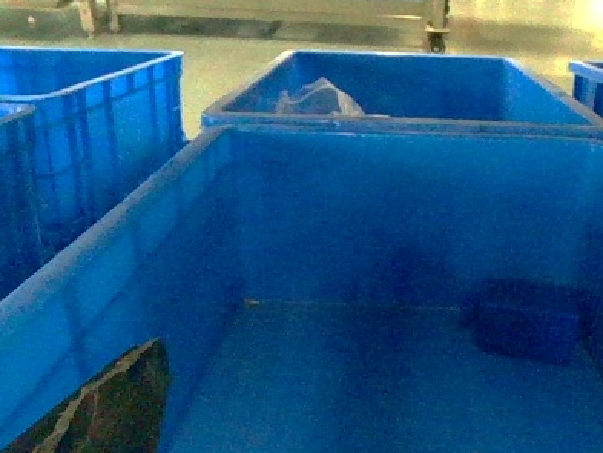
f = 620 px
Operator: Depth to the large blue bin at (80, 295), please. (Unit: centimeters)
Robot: The large blue bin at (80, 295) sits about 26.8 cm away.
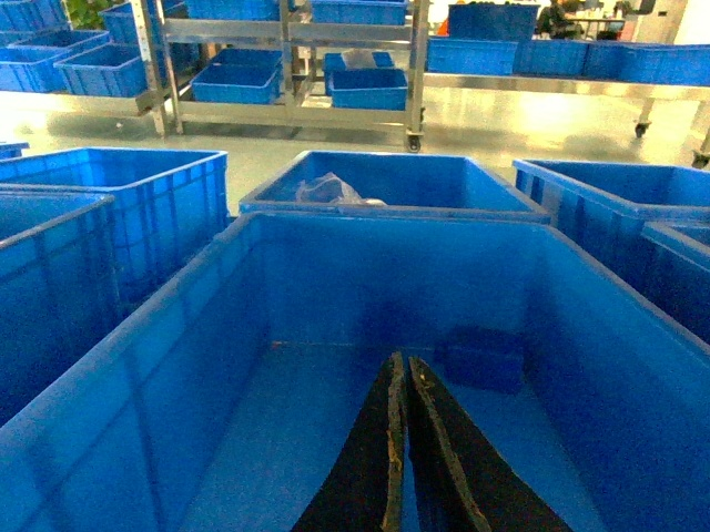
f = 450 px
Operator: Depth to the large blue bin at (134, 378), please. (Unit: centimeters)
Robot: The large blue bin at (134, 378) sits about 23.3 cm away.
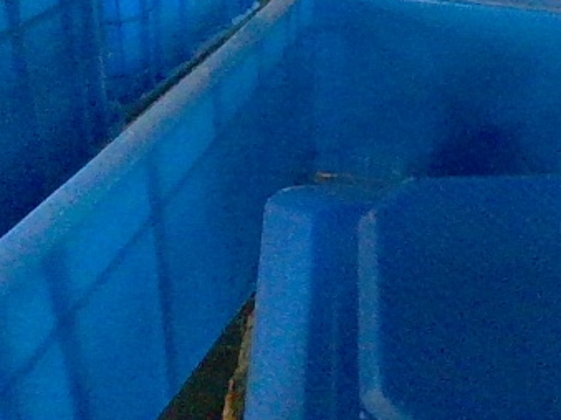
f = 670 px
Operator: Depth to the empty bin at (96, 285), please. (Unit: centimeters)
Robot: The empty bin at (96, 285) sits about 23.8 cm away.
